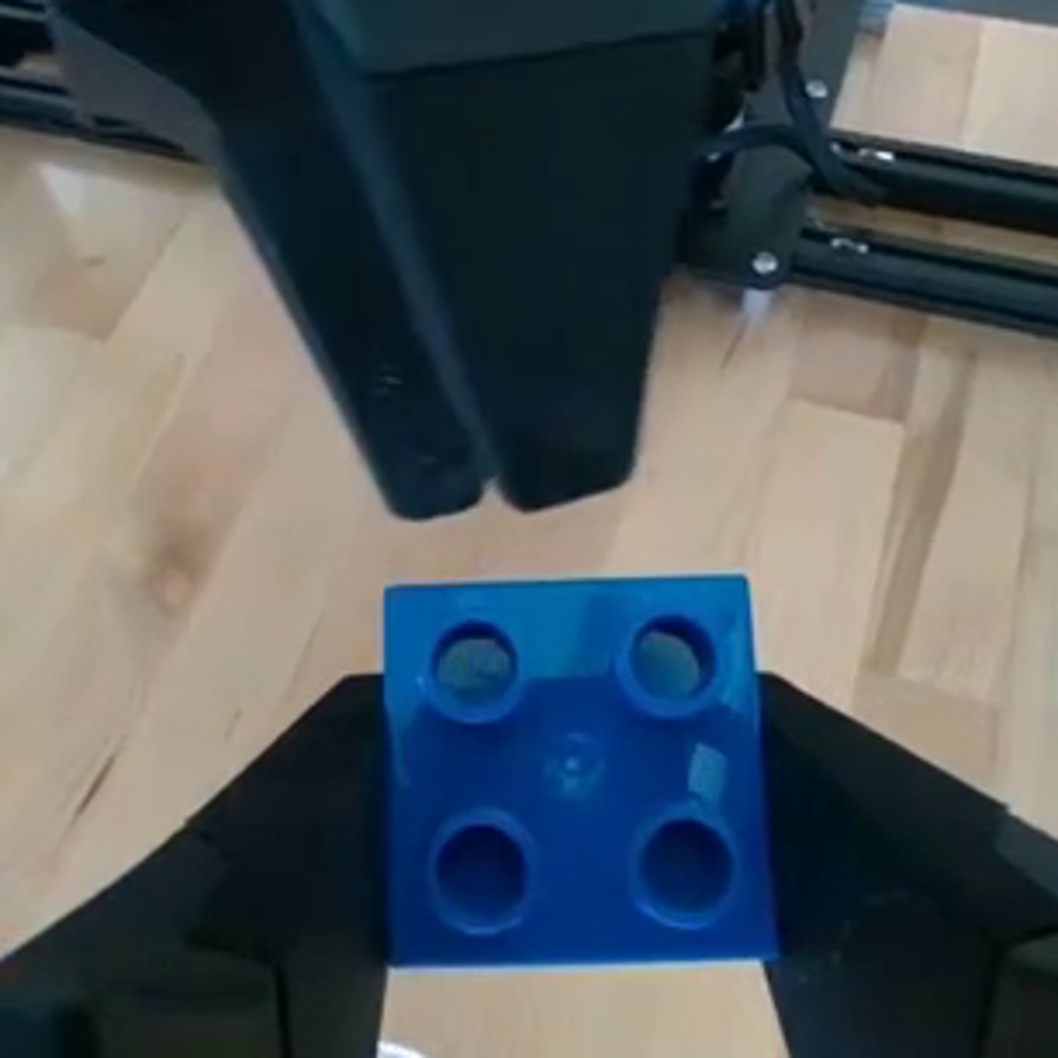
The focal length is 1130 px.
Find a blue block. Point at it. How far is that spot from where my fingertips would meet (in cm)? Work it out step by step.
Where the fingertips would meet: pixel (579, 745), depth ≈ 10.9 cm
Blue block: pixel (572, 686), depth ≈ 9.6 cm
Forward = object depth − fingertip depth = 9.6 − 10.9 = -1.3 cm
Right of the fingertips ≈ -0.2 cm
Down from the fingertips ≈ -0.7 cm
Distance = √(forward² + right² + down²) = √((-1.3)² + (-0.2)² + (-0.7)²) = 1.5 cm
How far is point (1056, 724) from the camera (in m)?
0.374
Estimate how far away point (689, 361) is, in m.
0.458
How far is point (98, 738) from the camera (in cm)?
40.0
